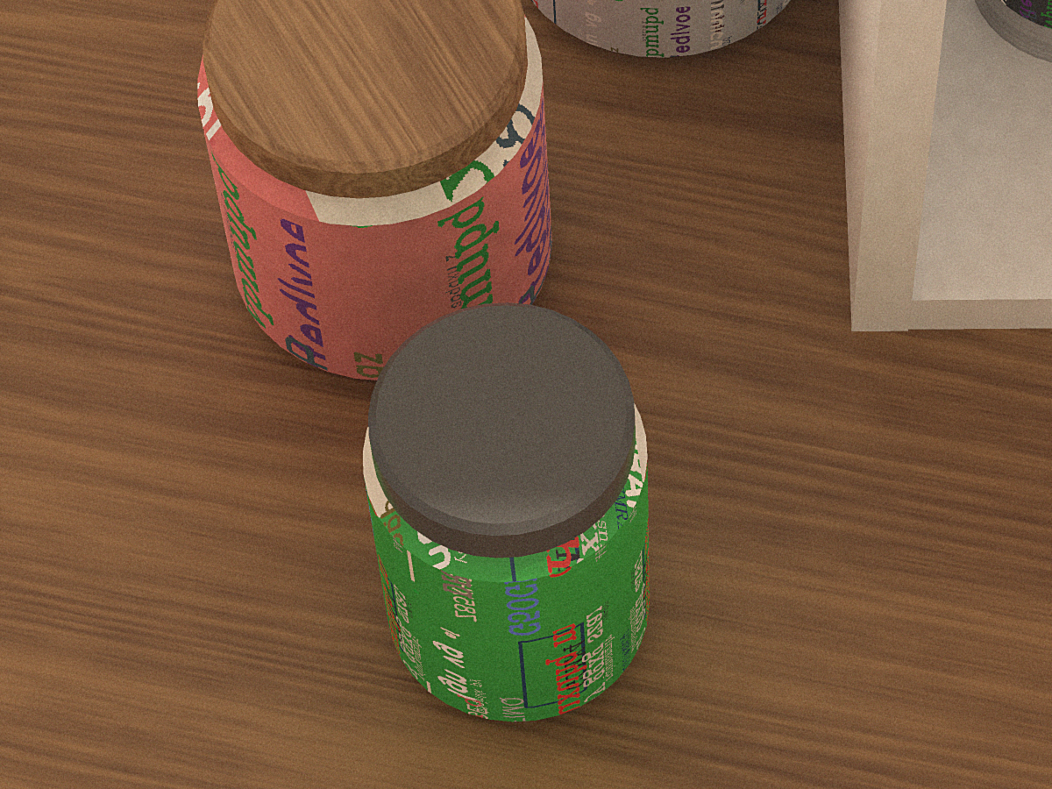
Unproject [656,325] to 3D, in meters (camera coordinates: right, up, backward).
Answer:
(0.035, 0.018, -0.905)

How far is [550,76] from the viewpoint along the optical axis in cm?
94.6

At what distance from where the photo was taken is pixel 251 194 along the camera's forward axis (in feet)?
2.74

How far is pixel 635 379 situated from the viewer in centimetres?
89.7

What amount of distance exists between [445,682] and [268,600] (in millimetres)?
61

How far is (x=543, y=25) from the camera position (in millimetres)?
955

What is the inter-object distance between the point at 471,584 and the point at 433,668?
0.194 feet

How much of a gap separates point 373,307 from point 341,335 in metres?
0.02

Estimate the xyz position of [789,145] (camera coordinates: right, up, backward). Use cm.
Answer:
(7.2, 6.8, -93.2)

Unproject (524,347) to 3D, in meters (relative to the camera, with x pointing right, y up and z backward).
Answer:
(0.000, 0.011, -0.783)

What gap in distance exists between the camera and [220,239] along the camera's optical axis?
0.92m

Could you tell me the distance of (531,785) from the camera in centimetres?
84.0

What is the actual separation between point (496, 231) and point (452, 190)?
0.092 feet

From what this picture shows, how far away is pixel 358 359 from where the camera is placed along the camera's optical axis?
884 millimetres

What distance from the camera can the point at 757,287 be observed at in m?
0.91

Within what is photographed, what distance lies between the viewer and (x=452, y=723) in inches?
33.45

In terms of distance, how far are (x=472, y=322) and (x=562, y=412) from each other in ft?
0.11

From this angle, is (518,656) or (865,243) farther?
(865,243)

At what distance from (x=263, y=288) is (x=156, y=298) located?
1.94 inches
